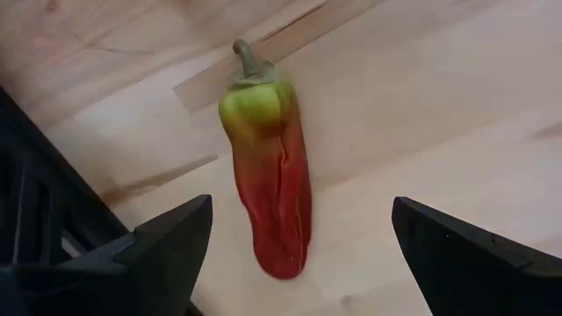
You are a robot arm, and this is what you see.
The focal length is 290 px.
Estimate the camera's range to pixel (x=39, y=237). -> about 15.9 cm
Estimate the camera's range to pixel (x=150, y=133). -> about 16.7 cm
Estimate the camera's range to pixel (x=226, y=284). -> about 22.4 cm
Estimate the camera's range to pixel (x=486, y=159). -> about 16.4 cm
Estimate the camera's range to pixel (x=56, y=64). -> about 15.1 cm
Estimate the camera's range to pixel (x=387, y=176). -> about 17.3 cm
